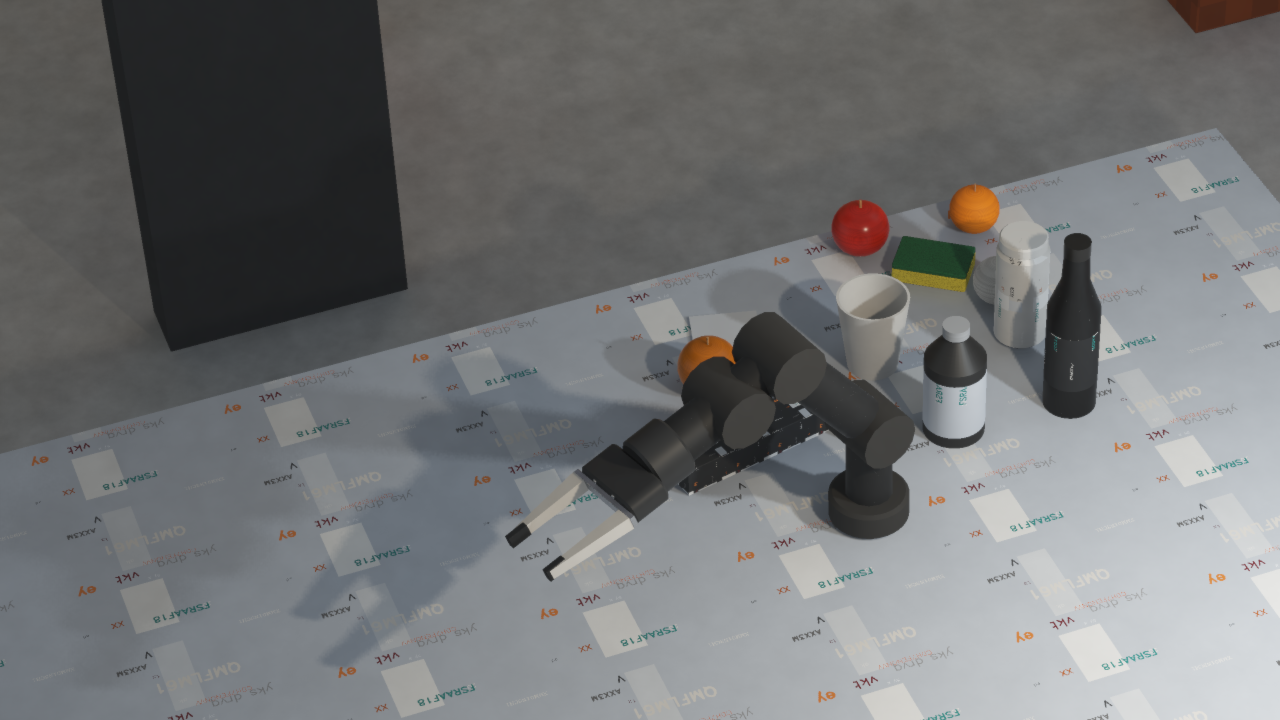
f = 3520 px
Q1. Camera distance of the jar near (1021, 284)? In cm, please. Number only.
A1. 396

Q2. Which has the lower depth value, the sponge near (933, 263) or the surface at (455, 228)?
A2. sponge near (933, 263)

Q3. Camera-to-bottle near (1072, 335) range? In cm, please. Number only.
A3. 386

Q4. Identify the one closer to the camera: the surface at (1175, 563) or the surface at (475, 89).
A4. surface at (1175, 563)

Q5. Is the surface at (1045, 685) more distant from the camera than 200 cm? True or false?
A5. true

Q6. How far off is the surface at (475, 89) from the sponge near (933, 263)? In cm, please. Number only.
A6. 176

